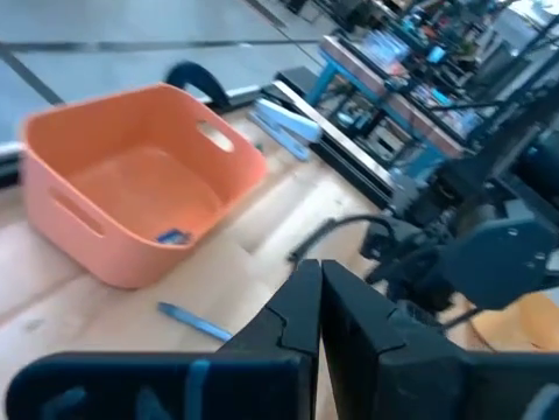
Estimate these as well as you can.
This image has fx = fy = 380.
Q1. Which has the larger depth value, the spot at pixel <131, 296> or the spot at pixel <164, 161>? Tell me briefly.
A1. The spot at pixel <164, 161>, I'd say.

Q2. Is the spot at pixel <196, 394> farther from the camera than the spot at pixel <128, 170>, or is it the other way around? Answer in a sentence.
A2. The spot at pixel <128, 170> is more distant.

Q3. i need the depth for the spot at pixel <188, 349>
(in meters) Answer in a sentence.
A3. That's 0.302 metres.

Q4. distance camera the spot at pixel <510, 281>
(in meters) Tell me briefly.
A4. Roughly 0.279 metres.

Q5. Does the gap between the lens and the spot at pixel <328, 166> exceed 0.4 metres?
A5. yes

